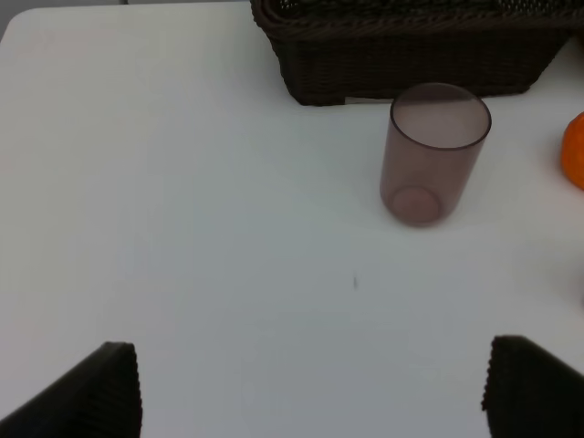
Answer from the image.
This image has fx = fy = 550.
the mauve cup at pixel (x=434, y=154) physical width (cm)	6.4
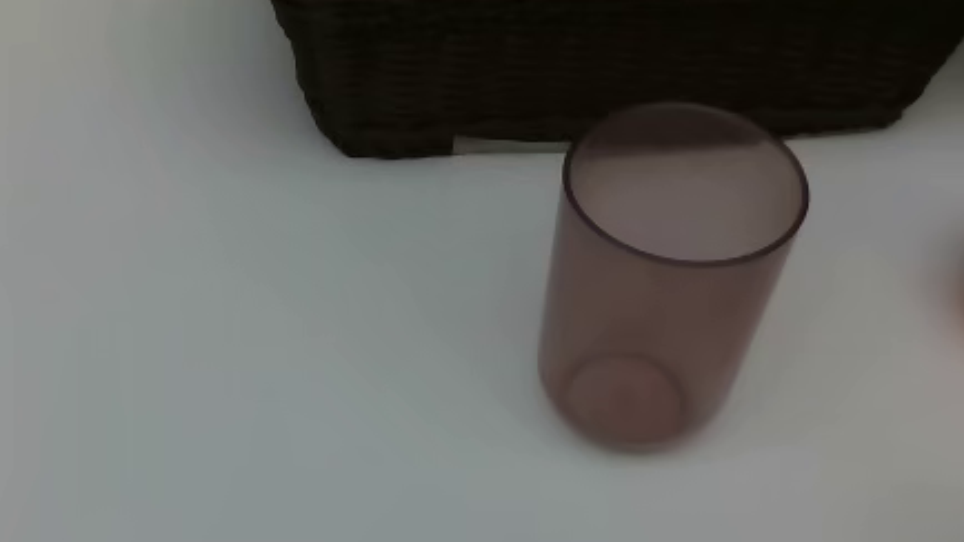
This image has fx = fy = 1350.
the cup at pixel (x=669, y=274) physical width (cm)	6.5
